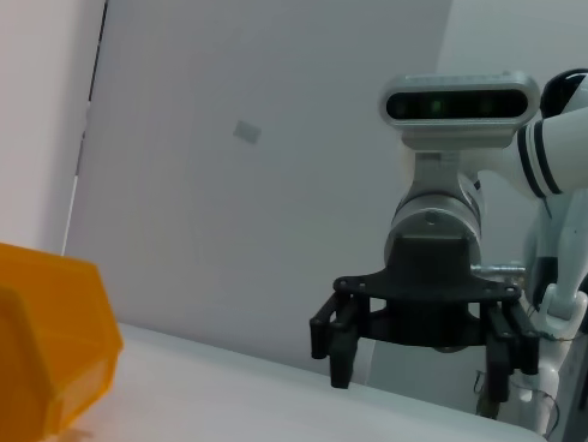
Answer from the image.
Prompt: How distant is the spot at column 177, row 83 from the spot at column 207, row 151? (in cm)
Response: 8.9 cm

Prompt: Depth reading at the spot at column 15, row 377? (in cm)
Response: 44.1 cm

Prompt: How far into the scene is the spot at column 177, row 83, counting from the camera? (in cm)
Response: 87.6 cm

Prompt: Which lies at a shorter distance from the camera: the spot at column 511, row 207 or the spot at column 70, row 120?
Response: the spot at column 70, row 120

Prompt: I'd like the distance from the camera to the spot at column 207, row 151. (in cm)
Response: 87.4 cm

